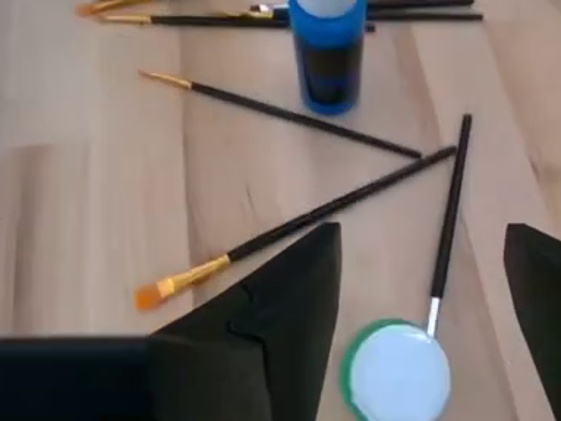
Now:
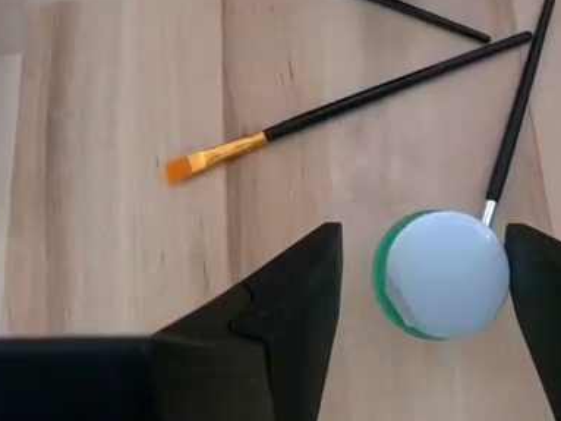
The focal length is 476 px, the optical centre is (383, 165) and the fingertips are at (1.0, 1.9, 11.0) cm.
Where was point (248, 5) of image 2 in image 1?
[207, 139]
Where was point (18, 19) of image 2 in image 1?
out of view
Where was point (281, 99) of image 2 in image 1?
[242, 222]
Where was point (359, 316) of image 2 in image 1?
[328, 420]
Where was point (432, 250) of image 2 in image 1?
[389, 362]
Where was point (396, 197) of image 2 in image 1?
[352, 304]
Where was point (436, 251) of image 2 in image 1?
[392, 362]
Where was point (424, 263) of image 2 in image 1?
[383, 373]
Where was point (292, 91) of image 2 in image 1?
[251, 214]
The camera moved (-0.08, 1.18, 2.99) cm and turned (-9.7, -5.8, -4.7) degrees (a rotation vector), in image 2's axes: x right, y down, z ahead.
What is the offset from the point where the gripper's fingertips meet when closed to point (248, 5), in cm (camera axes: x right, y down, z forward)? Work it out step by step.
Match in image 1: (207, 139)
Lens distortion: small
With the camera's turn undone = (207, 139) rotated by (9.7, 5.8, 4.7) degrees = (262, 46)
Disparity in y = 46 - 5 = 41 px
Pixels from centre = 46 - 165 = -119 px
Depth = (focal length * move down - pixels from centre * move ahead) / disparity = (476 * 1.18 - (-119) * 2.99) / 41 = (561.68 - (-355.81)) / 41 = 917.49 / 41 = 22.4 cm
Right of the camera = (x - centre x) * depth / focal length = (248 - 383) * 22.4 / 476 = -6.4 cm
Down from the camera = (y - centre y) * depth / focal length = (5 - 165) * 22.4 / 476 = -7.5 cm
Offset = (right, down, depth) - fingertips = (-6.4, -7.5, 22.4) - (1.0, 1.9, 11.0) = (-7.4, -9.4, 11.4) cm
Between the fingers? no
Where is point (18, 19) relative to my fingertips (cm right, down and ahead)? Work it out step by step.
Match in image 1: out of view, so can't triangulate
Estimated depth ≈ 21.6 cm
Right of the camera ≈ -16.8 cm
Down from the camera ≈ -6.7 cm
Offset = (right, down, depth) - fingertips = (-16.8, -6.7, 21.6) - (1.0, 1.9, 11.0) = (-17.8, -8.6, 10.6) cm
Between the fingers? no
